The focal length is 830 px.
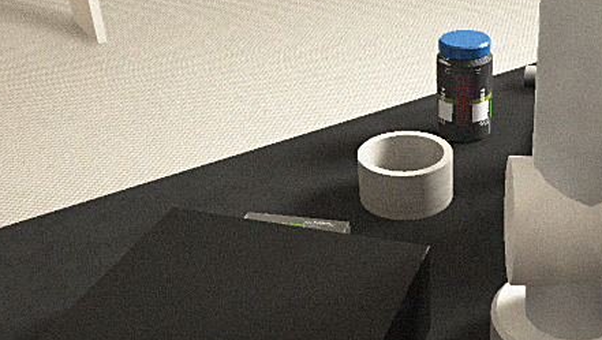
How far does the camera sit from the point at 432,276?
70.1 cm

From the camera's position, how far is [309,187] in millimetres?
852

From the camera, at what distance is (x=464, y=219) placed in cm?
77.4

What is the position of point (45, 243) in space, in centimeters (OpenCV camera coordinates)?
(-23.5, 6.9, 80.4)

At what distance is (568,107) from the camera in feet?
1.617

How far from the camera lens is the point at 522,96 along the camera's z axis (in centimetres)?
100.1

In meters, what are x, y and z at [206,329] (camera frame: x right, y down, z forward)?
(-0.060, 0.103, 0.546)

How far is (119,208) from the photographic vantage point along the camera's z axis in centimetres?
85.0

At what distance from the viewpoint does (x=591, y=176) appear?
1.650 feet

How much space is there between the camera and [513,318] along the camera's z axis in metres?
0.588

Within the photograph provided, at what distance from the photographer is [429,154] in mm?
830
